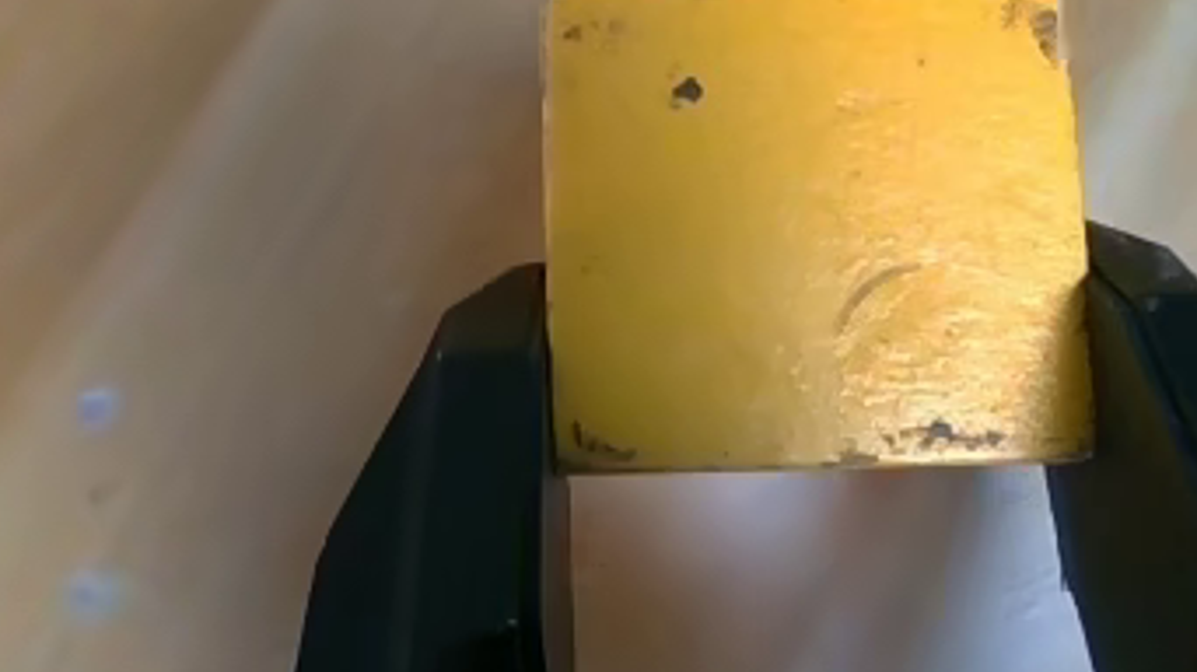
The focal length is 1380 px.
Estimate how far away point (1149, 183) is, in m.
0.144
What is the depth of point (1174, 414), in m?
0.087
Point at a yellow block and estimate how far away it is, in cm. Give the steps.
Location: (813, 183)
Opposite edges: (546, 221), (1078, 210)
Size in pixels = sqrt((1078 - 546)**2 + (221 - 210)**2) = 532 px
Physical size ~ 3.8 cm
Distance = focal length * physical size / size in pixels = 1380 * 3.8 / 532 = 9.9 cm
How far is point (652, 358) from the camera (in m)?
0.098
